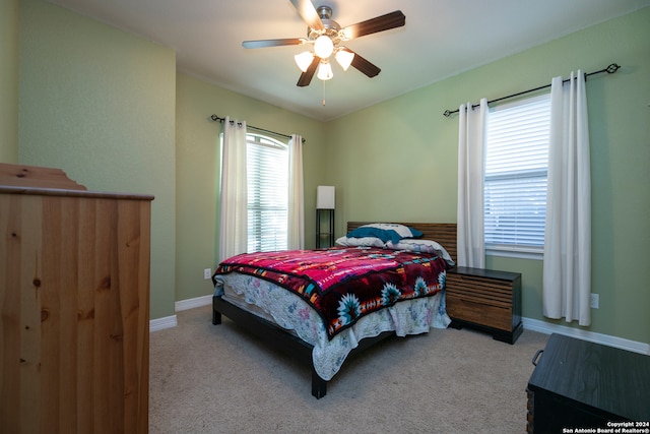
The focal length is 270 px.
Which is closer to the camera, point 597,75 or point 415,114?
point 597,75

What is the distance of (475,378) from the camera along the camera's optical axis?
1.82 m

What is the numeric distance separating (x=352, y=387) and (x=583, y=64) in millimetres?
3302

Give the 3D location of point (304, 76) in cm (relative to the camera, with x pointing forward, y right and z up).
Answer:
(245, -19, 127)

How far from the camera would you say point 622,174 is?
2240 mm

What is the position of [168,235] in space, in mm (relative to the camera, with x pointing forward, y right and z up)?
(2715, -1572, -183)

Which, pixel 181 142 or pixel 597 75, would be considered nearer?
pixel 597 75

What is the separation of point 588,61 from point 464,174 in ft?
4.38

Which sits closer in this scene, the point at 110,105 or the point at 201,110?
the point at 110,105

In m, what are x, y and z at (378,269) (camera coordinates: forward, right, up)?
(2.13, 0.42, -0.42)

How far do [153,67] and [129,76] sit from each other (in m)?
0.25

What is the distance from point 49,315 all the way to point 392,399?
166 cm

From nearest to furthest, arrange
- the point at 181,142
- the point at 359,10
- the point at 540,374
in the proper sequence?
the point at 540,374, the point at 359,10, the point at 181,142

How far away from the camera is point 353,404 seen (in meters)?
1.57

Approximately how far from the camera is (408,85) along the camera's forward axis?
137 inches

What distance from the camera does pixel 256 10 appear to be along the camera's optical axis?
2.21m

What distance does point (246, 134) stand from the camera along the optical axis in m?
3.64

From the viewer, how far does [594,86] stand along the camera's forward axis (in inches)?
93.0

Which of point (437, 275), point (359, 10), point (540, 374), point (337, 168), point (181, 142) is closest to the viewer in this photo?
point (540, 374)

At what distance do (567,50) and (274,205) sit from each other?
3.59m

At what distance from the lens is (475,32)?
2471 mm

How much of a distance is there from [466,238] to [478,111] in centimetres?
139

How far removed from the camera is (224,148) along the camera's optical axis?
338 centimetres
